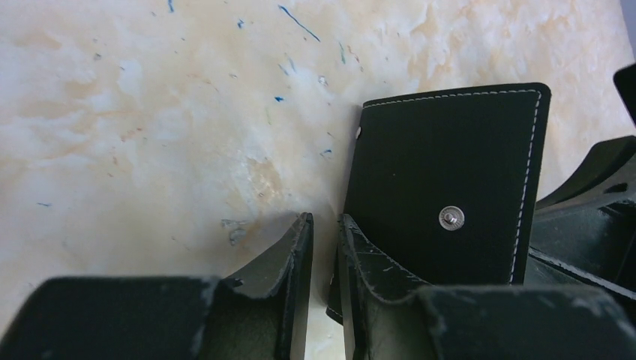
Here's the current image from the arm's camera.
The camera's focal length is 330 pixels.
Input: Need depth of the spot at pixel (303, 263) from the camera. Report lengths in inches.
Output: About 3.7 inches.
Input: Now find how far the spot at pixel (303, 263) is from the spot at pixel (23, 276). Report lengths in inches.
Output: About 3.7 inches.
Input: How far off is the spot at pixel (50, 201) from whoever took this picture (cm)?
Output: About 10.8 centimetres.
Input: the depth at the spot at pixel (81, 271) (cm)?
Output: About 11.2 centimetres.
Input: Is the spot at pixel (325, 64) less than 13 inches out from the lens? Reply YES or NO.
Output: YES.
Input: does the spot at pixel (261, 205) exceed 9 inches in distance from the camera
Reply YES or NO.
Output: NO.
